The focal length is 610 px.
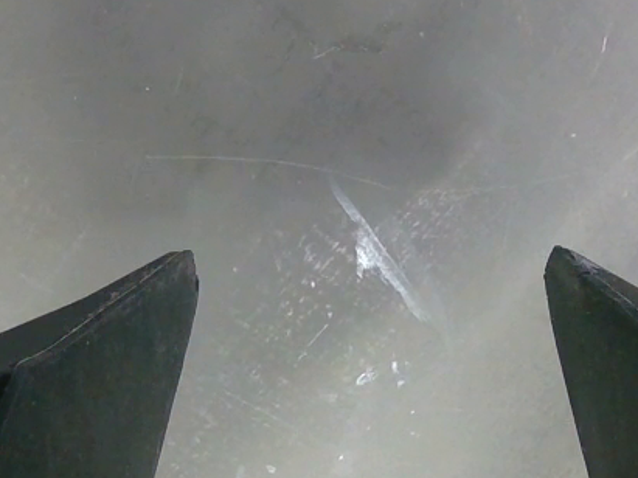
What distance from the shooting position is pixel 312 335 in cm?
19.2

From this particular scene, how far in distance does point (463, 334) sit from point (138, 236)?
107mm

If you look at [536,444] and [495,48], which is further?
[536,444]

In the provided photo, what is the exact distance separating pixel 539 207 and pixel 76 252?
0.448 ft

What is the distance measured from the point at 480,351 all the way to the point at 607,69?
100 millimetres

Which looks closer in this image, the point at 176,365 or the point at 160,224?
the point at 176,365

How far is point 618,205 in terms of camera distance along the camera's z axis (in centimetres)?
19.3

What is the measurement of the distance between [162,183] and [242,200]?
0.022 m

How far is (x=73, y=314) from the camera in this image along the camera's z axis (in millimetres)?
107

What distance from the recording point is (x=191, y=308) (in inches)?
5.97

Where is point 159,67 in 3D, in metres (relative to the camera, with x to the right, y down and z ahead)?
(-0.040, -0.043, 0.152)

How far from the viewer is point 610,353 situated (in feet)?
0.353

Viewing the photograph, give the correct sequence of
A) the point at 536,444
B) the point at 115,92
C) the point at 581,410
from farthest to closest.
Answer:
the point at 536,444 → the point at 115,92 → the point at 581,410

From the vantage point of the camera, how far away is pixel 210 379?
192 mm

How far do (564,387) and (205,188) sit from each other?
0.148 metres

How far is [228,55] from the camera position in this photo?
154 millimetres

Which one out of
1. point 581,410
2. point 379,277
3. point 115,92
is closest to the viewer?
point 581,410

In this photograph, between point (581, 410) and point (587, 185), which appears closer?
point (581, 410)

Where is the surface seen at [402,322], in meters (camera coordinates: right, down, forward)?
(0.027, 0.026, 0.196)

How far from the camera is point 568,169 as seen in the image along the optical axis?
0.604 ft

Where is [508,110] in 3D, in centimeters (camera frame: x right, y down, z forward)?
(5.6, -3.8, 17.3)

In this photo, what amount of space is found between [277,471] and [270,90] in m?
0.127

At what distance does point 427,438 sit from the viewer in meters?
0.217
